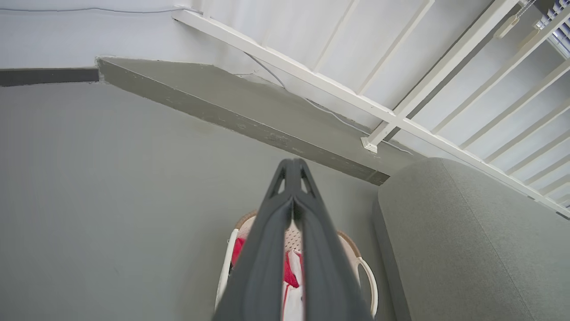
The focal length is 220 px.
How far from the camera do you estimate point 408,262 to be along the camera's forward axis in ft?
1.698

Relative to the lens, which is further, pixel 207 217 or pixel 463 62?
pixel 463 62

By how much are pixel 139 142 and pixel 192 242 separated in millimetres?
310

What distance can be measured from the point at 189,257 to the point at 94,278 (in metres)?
0.162

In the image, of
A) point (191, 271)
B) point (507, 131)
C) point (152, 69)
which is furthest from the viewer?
point (507, 131)

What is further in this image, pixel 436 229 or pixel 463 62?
pixel 463 62

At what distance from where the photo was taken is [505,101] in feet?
2.827

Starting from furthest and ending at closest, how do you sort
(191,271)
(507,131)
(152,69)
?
(507,131), (152,69), (191,271)

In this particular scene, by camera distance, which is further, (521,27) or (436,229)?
(521,27)

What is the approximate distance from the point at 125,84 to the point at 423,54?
108.8 cm

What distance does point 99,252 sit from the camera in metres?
0.393

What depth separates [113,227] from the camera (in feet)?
1.405

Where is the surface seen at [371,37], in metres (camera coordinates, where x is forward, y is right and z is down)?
(0.778, 0.314, -0.419)

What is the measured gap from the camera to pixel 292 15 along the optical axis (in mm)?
698

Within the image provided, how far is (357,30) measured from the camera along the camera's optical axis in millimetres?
764

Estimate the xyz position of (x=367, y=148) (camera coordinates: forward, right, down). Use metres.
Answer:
(0.958, 0.365, -0.023)

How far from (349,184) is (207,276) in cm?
59.3

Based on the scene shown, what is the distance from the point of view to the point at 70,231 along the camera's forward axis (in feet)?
1.281

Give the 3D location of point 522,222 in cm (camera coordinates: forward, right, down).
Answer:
(46.5, 54.1, 15.5)

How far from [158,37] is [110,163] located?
0.414 metres

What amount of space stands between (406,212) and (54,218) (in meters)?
0.784

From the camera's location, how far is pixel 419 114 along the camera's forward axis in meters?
1.057

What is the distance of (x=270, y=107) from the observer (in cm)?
83.8
